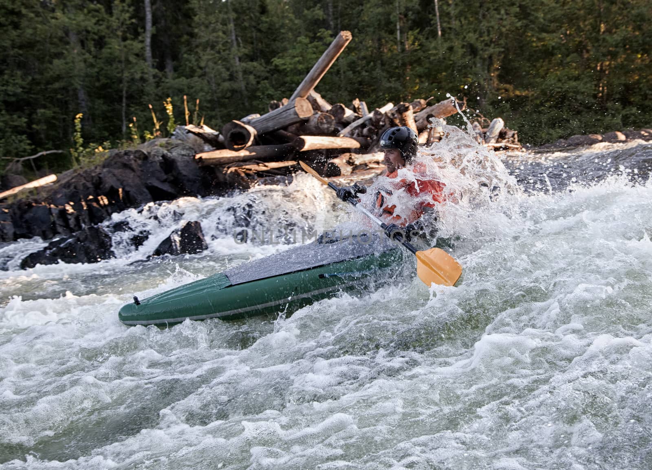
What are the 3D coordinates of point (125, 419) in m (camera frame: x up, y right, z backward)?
(-0.98, -1.07, -2.97)

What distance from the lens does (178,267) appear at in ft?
20.0

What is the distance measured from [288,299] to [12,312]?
8.49 ft

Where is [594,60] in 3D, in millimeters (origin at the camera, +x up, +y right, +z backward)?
(5010, 7712, -15953)

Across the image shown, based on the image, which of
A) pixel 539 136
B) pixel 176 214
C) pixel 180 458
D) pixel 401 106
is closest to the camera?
pixel 180 458

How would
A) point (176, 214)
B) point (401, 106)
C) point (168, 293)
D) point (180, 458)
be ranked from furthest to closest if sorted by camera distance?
point (401, 106) > point (176, 214) > point (168, 293) > point (180, 458)

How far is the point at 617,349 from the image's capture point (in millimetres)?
2857

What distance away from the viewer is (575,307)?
135 inches

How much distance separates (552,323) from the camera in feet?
10.8

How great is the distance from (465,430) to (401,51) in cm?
1704

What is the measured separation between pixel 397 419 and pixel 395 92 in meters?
15.9

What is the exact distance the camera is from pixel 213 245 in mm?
7012

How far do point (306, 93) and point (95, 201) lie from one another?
142 inches

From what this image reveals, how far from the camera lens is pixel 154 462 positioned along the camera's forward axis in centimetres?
253

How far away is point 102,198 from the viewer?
789 cm

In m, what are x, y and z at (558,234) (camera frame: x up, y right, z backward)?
(0.01, 2.06, -4.91)

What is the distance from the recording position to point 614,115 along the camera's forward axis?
15406 millimetres

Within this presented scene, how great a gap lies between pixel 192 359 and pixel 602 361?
243 cm

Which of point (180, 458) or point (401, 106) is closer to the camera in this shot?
point (180, 458)

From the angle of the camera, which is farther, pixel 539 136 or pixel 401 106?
pixel 539 136

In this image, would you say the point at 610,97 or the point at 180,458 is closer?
the point at 180,458

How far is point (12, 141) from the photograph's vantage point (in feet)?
46.2

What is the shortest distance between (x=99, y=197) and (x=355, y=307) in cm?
526
